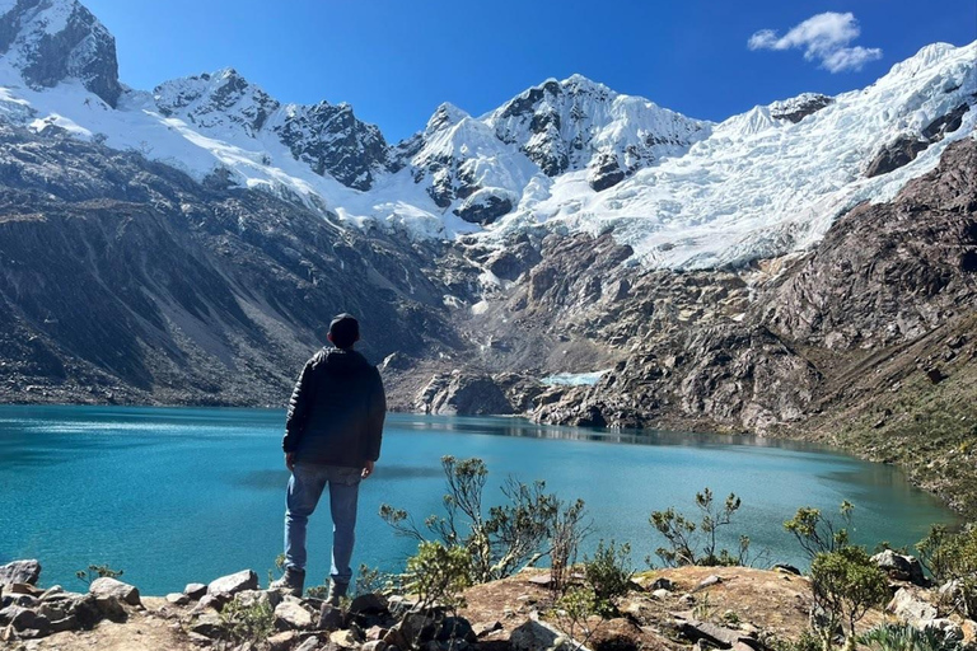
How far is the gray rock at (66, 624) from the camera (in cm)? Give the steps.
Endpoints: (50, 626), (78, 623)
True size ~ 30.4 cm
Apparent size = sqrt((78 - 50)**2 + (626 - 623)**2) = 28 px
Focal length ~ 650 px
Depth = focal length * true size / apparent size = 650 * 30.4 / 28 = 705.7 cm
